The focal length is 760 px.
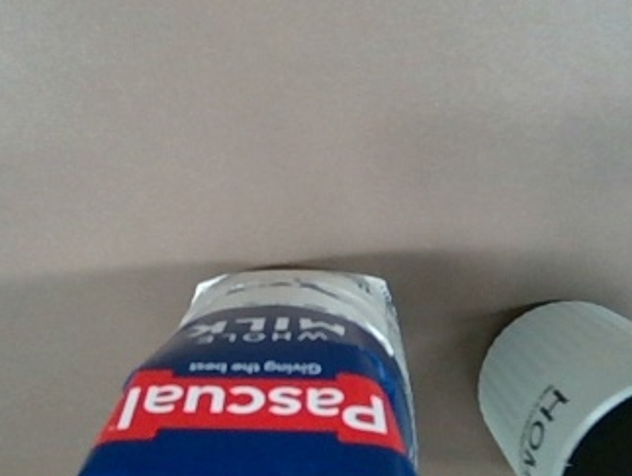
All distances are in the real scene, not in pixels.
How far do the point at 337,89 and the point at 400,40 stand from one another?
0.101ft

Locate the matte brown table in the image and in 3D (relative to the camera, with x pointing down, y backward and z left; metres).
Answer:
[257,28], at (-0.081, -0.301, 0.023)

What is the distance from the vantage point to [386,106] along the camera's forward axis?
1.017ft

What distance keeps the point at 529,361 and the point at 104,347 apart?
0.577ft

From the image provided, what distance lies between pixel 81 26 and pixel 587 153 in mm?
210

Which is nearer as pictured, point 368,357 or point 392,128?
point 368,357

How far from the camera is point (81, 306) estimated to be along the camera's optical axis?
1.041ft

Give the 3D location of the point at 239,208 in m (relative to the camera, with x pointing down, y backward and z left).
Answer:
(-0.012, -0.314, 0.032)

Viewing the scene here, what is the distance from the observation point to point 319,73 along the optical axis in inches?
12.04

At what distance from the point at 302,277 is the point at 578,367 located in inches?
4.07

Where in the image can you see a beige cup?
[613,451]

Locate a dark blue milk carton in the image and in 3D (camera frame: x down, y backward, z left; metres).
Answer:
(257, 443), at (0.036, -0.131, 0.010)

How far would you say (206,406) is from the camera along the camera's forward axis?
0.471ft

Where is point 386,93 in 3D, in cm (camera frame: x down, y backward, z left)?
(-5.7, -30.9, -2.8)

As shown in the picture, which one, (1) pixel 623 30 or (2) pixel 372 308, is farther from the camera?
(1) pixel 623 30

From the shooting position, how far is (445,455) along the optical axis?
0.341 metres

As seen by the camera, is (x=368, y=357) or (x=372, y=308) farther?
(x=372, y=308)

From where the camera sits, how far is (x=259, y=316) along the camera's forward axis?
0.198 m

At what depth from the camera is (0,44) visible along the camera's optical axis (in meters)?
0.296

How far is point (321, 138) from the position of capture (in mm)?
311
